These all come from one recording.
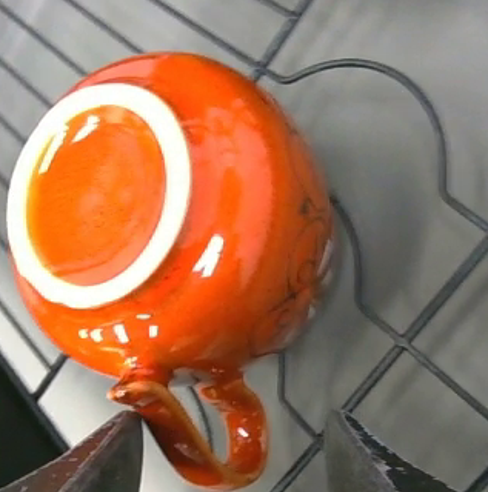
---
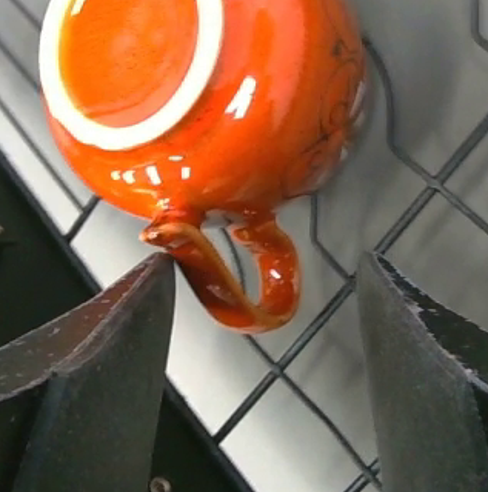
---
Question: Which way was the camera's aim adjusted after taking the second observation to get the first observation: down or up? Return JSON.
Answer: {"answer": "up"}

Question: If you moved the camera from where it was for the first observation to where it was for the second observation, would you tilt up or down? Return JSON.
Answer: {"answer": "down"}

